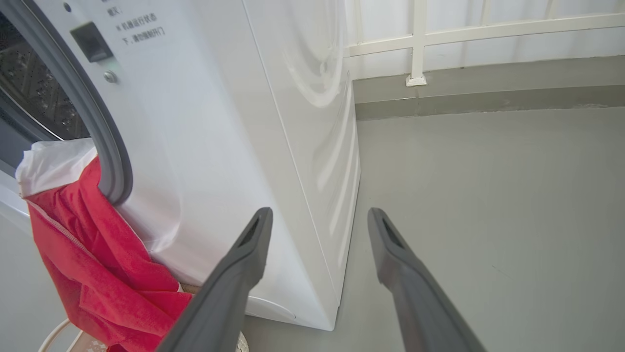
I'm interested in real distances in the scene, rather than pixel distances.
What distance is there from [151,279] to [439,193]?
638mm

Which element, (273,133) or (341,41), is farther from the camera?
(341,41)

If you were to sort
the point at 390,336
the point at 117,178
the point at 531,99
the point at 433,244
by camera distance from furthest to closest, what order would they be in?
the point at 531,99
the point at 433,244
the point at 390,336
the point at 117,178

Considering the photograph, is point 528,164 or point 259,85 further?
point 528,164

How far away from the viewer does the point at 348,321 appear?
427 mm

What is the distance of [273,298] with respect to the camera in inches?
13.51

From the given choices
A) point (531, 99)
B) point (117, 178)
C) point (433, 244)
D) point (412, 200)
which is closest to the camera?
point (117, 178)

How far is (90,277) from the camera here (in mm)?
287

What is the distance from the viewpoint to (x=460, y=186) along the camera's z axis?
24.43 inches

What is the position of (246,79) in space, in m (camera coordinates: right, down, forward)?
(-0.043, -0.064, 0.157)

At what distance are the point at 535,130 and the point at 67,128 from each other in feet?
3.925

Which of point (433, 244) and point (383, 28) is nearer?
point (433, 244)

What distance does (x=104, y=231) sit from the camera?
0.985 feet

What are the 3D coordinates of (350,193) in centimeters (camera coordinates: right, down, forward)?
(8.6, 3.8, 53.5)

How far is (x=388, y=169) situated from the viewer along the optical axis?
72.4cm

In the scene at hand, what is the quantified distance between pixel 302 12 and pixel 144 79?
0.597ft

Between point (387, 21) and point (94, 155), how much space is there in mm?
990

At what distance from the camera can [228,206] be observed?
21.3cm

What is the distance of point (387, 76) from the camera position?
102.4cm

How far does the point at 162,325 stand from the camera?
306 mm

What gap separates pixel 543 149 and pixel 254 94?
2.822ft

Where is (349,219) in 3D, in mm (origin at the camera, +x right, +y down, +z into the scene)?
(83, 95, 527)

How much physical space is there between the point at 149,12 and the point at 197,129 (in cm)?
6.8
